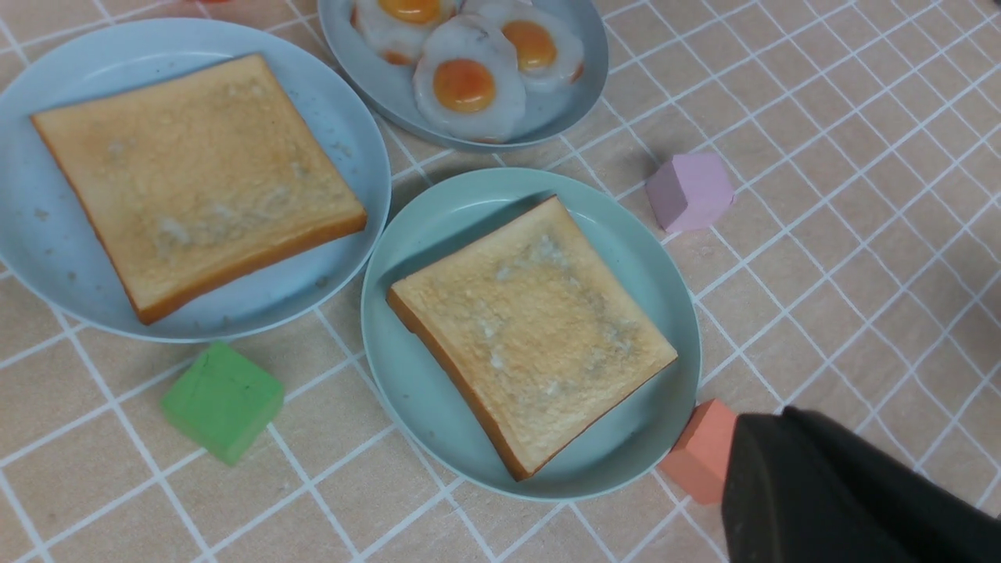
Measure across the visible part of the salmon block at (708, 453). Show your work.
Actual size: about 4.7 cm
Opposite edges: (685, 490), (735, 413)
Size in pixels = sqrt((735 - 685)^2 + (490 - 413)^2) = 92 px
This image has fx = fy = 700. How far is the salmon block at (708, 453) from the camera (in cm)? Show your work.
Distance from the camera = focal length * actual size / size in pixels = 700 * 4.7 / 92 = 35.8 cm
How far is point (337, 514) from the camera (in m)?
0.32
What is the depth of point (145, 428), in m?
0.31
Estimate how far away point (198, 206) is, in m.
0.34
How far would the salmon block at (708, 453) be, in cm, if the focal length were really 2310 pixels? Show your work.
Distance from the camera = focal length * actual size / size in pixels = 2310 * 4.7 / 92 = 118.0 cm
